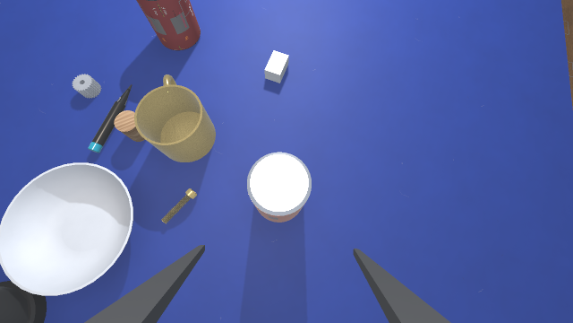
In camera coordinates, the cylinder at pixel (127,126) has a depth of 38.5 centimeters.
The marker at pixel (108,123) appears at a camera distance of 41.3 centimeters.
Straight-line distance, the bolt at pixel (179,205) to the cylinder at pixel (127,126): 13.9 centimeters.
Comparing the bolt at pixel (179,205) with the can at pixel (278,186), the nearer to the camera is the can.
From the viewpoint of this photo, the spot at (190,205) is 39.4 centimeters away.
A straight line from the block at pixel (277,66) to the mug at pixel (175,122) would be 19.1 centimeters long.
